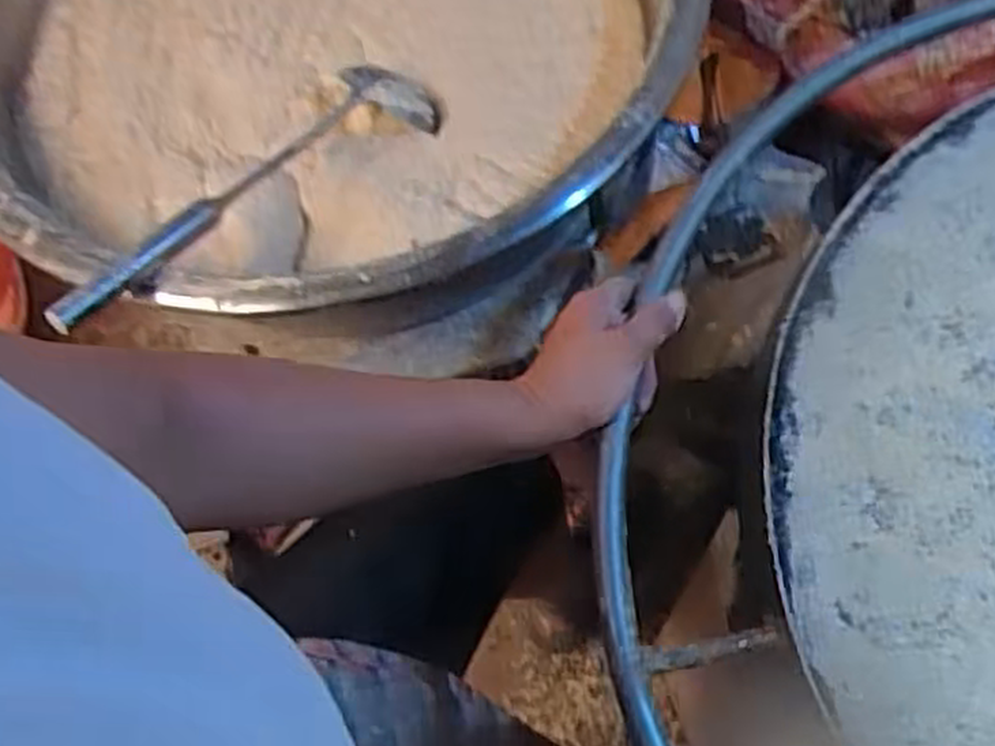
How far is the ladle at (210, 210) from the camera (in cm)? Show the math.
Edge pixels: (44, 315), (438, 99)
Actual size ≈ 32.0 cm
Size in the image = sqrt((438 - 44)^2 + (315 - 99)^2) = 449 px
Focal length ≈ 950 px
Distance = focal length * actual size / size in the image = 950 * 32.0 / 449 = 67.7 cm
